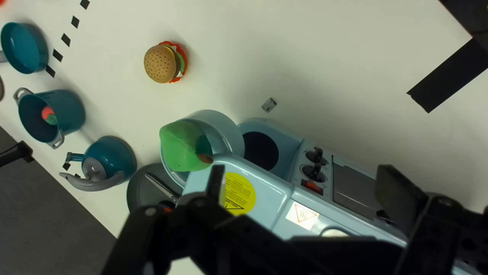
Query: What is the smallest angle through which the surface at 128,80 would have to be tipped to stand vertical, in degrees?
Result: Around 90 degrees
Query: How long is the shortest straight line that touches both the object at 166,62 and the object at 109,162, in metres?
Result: Around 0.213 metres
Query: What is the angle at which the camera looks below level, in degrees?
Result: Around 63 degrees
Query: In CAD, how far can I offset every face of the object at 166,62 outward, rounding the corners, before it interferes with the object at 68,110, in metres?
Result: Around 0.248 metres
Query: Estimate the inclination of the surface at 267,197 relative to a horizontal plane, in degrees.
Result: Around 2 degrees
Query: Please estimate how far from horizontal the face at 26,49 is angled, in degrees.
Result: Around 4 degrees
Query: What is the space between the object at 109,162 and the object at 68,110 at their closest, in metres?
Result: Around 0.024 metres
